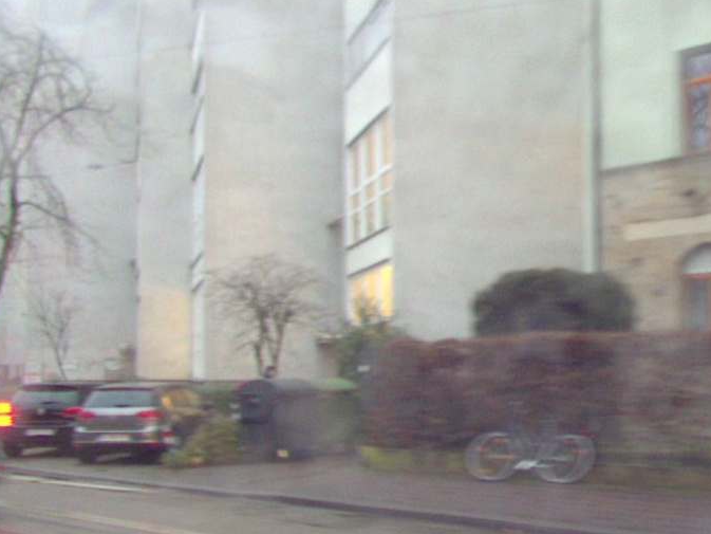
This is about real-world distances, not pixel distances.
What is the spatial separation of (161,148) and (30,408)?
26423 mm

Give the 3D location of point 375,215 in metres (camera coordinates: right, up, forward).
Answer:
(0.59, 1.31, 28.01)

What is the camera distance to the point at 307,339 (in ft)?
107

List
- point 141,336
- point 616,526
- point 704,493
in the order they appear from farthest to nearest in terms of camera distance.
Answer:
point 141,336 → point 704,493 → point 616,526

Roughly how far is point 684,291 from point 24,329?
135 feet

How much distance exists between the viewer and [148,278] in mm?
37176

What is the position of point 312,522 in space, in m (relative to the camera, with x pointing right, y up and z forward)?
(-0.45, -2.73, 11.68)

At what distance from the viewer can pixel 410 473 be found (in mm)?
15638

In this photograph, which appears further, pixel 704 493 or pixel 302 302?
pixel 302 302

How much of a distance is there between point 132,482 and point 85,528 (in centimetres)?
577

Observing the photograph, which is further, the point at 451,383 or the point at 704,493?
the point at 451,383

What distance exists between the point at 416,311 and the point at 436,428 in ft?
33.7

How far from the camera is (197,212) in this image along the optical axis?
37600 millimetres

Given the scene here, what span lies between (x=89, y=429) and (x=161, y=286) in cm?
1782

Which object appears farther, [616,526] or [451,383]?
[451,383]

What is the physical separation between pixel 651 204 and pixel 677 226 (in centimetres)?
74

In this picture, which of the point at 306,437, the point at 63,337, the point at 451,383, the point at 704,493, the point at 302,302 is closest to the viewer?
the point at 704,493

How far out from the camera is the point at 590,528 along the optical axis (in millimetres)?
9903

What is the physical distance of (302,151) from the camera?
33.1 meters

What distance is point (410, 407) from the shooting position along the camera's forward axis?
16.0 m

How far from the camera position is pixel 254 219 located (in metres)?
32.6

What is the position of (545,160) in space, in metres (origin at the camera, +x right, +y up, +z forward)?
(4.90, 2.68, 26.96)

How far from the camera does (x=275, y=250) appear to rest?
3260 cm
